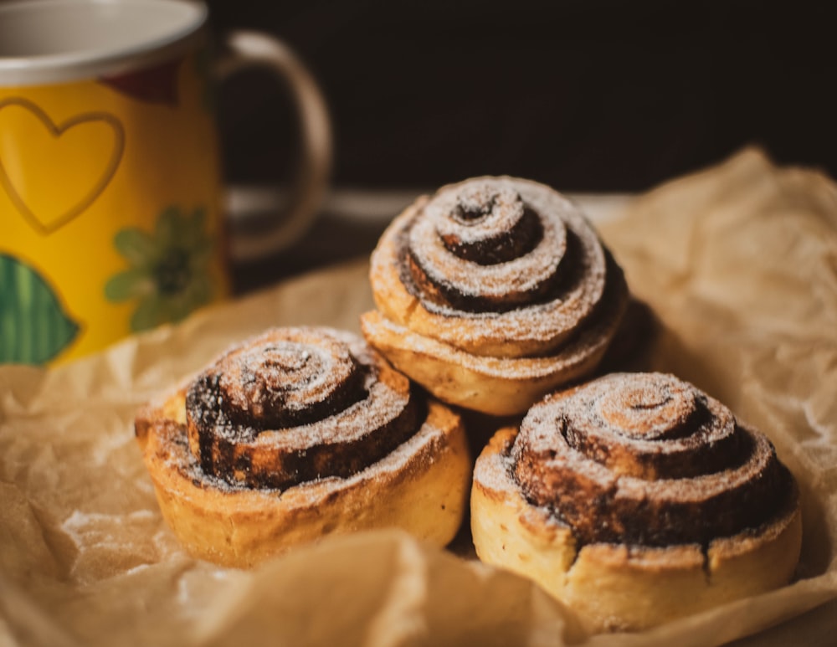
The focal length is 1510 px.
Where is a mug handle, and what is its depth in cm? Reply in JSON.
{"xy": [309, 141], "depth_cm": 47.1}
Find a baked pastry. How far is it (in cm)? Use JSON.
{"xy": [300, 450], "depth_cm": 32.8}
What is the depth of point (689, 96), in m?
0.61
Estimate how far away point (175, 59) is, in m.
0.40
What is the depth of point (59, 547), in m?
0.34
